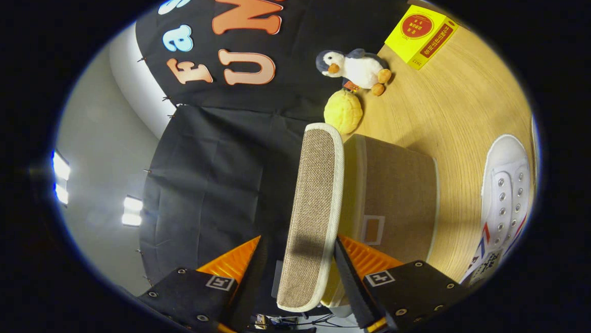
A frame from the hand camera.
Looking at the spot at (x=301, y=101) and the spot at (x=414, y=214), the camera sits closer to the spot at (x=414, y=214).
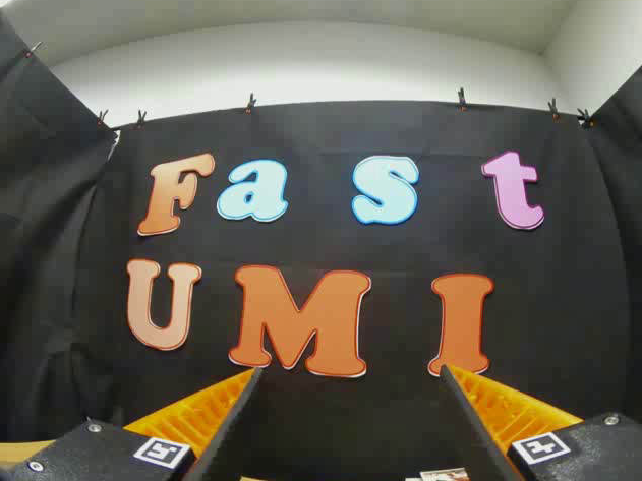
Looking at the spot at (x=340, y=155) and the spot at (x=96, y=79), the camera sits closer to the spot at (x=340, y=155).
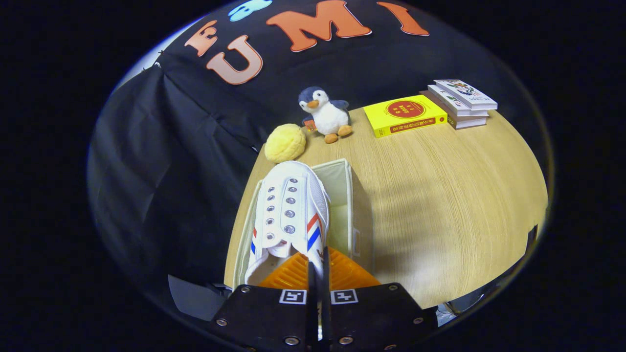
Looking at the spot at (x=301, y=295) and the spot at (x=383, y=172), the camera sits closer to the spot at (x=301, y=295).
